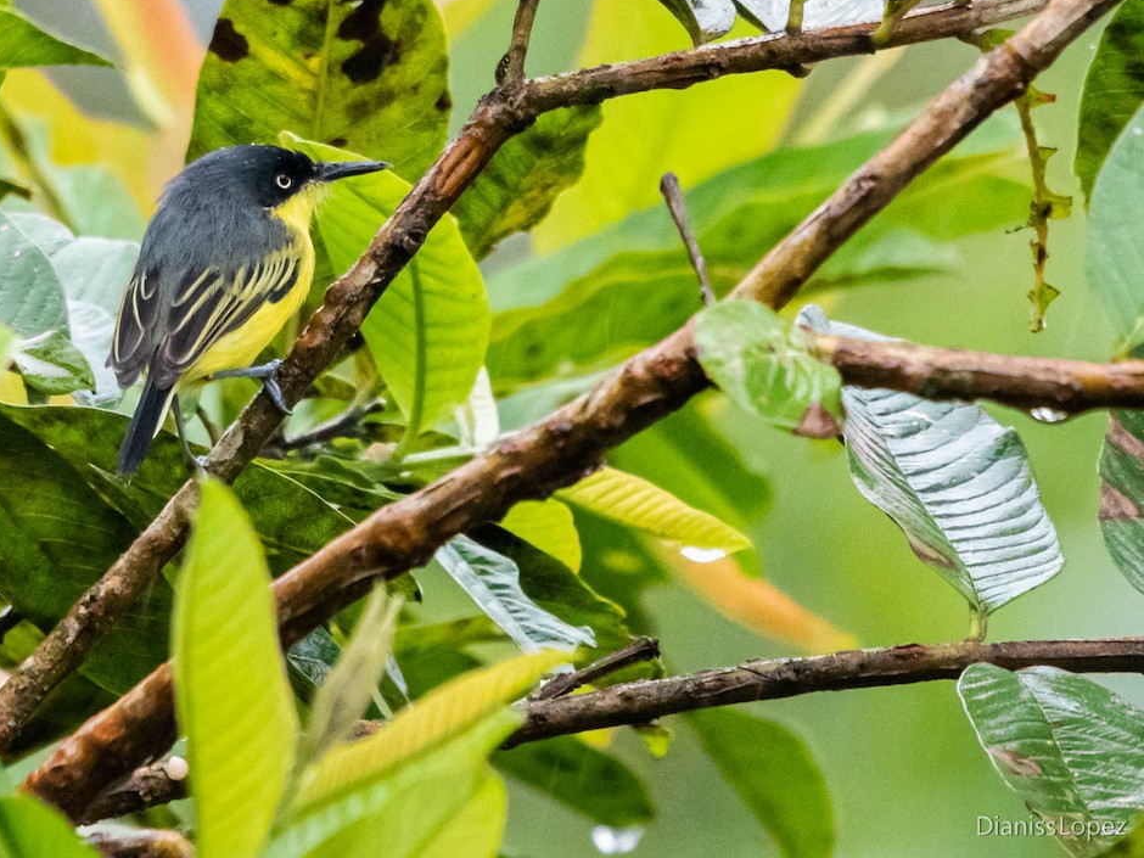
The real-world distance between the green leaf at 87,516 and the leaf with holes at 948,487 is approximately twenty-four centimetres.
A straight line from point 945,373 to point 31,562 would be twenty-nine centimetres long.
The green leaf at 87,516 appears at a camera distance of sixty-two centimetres.
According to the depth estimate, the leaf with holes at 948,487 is sixty centimetres from the camera.
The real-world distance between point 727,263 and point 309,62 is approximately twenty centimetres.
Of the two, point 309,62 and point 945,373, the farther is point 309,62.
